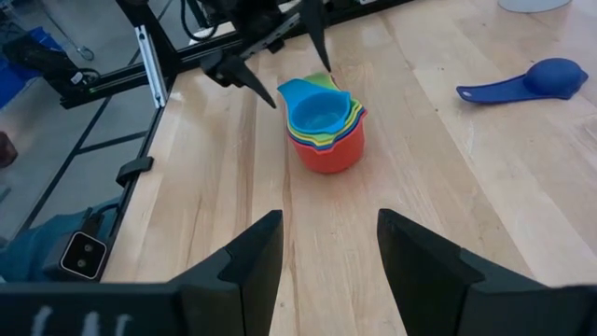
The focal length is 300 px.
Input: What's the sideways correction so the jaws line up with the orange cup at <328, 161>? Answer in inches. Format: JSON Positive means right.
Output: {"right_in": 0.8}
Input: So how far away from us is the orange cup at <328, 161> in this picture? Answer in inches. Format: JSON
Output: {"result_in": 12.4}
